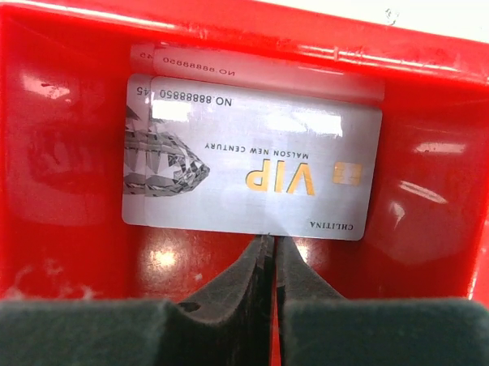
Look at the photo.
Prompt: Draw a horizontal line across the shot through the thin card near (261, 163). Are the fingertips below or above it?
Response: In the shot, the fingertips are below the thin card near (261, 163).

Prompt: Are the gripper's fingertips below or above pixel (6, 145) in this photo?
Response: The gripper's fingertips appear below pixel (6, 145) in the photo.

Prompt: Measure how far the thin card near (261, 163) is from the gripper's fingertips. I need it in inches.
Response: Right now, the thin card near (261, 163) is 1.4 in from the gripper tips.

